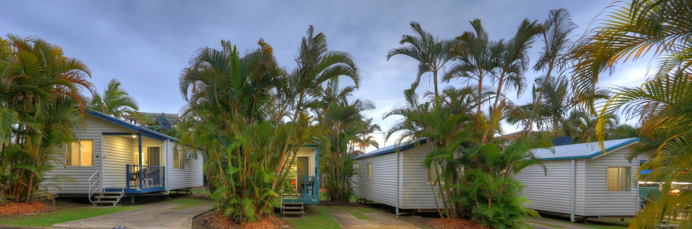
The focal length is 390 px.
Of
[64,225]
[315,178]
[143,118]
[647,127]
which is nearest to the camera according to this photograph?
[647,127]

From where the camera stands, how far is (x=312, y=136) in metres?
10.6

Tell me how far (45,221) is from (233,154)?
4.65 meters

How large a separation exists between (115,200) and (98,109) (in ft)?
23.7

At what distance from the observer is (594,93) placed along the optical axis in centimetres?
380

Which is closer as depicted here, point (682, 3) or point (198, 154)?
point (682, 3)

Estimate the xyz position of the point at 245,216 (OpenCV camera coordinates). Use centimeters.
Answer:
(-252, 254, 970)

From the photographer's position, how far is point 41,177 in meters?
11.4

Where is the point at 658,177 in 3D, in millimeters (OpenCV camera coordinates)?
(2777, 557, 3465)

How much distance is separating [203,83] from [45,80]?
14.5 ft

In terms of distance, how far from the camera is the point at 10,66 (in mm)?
9984

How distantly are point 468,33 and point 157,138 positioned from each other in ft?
40.0

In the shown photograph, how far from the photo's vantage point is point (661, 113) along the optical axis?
3178mm

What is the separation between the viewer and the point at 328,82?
18.5m

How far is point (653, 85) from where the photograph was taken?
129 inches

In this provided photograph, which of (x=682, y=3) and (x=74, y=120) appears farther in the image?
(x=74, y=120)

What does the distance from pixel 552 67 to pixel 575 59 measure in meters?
9.21

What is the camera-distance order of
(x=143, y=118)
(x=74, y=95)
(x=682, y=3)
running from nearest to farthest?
(x=682, y=3), (x=74, y=95), (x=143, y=118)

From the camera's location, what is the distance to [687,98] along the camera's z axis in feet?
9.48

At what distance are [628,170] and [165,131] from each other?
2466 cm

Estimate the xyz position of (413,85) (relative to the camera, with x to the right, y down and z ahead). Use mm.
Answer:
(2306, -998, 13367)

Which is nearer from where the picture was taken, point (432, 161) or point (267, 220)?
point (267, 220)

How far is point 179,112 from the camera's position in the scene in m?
10.9
